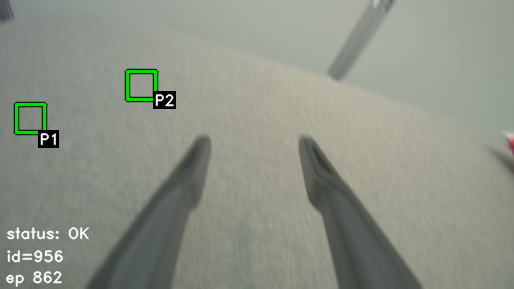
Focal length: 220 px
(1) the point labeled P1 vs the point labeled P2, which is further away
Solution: The point labeled P2
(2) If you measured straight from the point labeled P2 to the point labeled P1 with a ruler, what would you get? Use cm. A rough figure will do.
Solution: 9 centimetres
